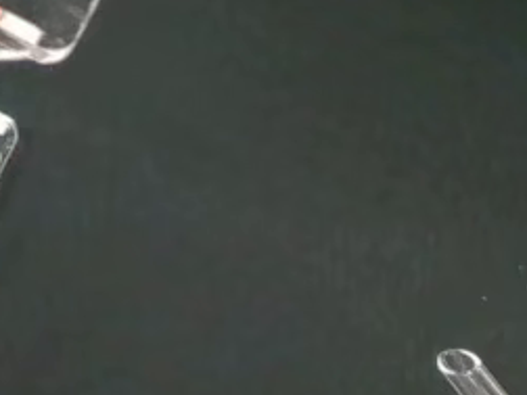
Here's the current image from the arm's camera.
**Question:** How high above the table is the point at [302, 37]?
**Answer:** 0mm

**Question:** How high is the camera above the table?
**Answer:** 342mm

